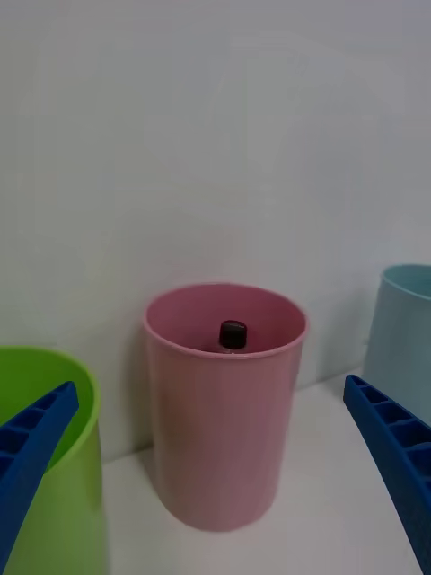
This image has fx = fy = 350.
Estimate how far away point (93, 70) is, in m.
0.314
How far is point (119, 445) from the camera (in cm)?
45.5
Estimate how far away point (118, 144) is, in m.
0.341
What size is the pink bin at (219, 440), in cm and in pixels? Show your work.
Physical span ≈ 26.6 cm
Opposite edges: (187, 523), (233, 285)
Span in the image = sqrt((233 - 187)^2 + (523 - 285)^2) = 242 px
